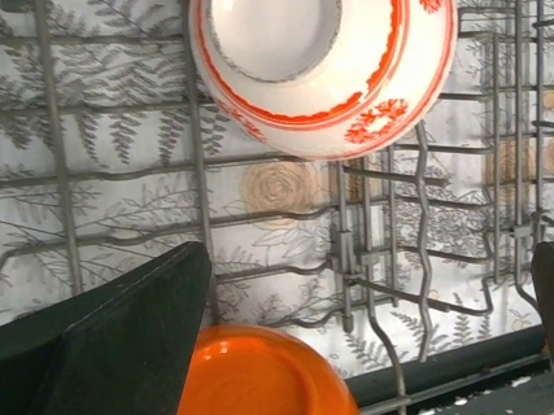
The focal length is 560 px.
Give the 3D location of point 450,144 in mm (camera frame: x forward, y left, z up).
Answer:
(310, -100, 36)

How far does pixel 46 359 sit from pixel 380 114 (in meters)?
0.152

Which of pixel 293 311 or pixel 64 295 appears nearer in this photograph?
pixel 64 295

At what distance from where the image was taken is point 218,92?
0.222 m

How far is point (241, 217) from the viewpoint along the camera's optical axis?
28.7 cm

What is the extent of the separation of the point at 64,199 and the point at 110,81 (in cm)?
5.5

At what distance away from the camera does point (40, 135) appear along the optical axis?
257 mm

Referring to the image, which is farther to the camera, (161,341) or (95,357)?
(161,341)

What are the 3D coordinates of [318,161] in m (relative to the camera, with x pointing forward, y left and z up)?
(0.291, -0.022, 0.024)

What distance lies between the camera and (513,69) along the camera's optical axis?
31.2cm

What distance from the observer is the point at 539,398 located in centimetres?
36.6

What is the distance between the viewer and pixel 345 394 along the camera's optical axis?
231mm

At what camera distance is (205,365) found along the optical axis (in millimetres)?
220

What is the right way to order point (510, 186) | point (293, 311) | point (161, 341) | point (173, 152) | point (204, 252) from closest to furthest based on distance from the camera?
1. point (161, 341)
2. point (204, 252)
3. point (173, 152)
4. point (293, 311)
5. point (510, 186)

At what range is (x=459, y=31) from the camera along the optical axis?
0.978ft

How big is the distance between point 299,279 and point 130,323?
196 mm

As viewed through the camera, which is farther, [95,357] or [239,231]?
[239,231]

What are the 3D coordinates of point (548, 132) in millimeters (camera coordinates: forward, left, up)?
(322, -168, 46)

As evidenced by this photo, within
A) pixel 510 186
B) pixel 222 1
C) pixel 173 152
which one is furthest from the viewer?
pixel 510 186

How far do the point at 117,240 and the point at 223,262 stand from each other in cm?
5.1

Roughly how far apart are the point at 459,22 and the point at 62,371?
0.278m

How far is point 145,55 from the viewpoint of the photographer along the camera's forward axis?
10.26 inches

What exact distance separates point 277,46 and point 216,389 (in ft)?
0.407
